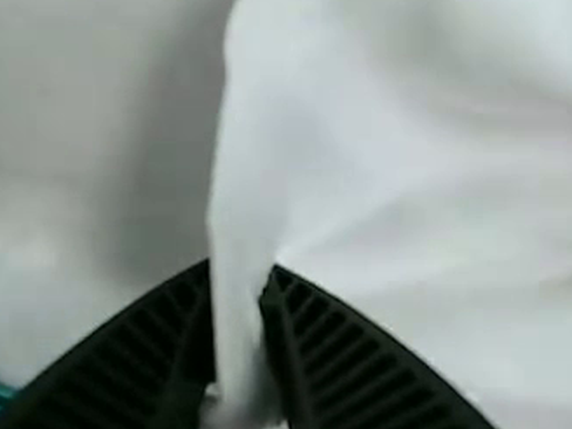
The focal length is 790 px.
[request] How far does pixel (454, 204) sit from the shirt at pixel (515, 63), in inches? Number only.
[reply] 1.1
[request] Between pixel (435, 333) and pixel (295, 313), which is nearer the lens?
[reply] pixel (295, 313)
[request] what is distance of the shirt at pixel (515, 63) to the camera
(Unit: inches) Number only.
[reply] 5.0
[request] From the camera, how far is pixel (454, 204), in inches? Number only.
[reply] 5.6
